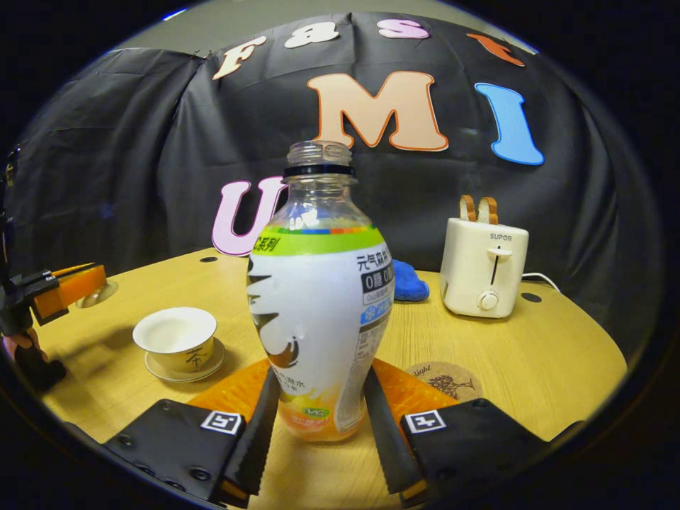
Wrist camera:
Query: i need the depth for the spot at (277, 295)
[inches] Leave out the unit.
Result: 2.9
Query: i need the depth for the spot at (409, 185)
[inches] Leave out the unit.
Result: 23.0
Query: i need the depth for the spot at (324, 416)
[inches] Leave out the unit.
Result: 3.7
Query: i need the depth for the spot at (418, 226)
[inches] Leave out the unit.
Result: 24.0
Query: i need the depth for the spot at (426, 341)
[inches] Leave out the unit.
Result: 11.2
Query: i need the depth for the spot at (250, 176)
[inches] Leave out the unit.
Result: 30.4
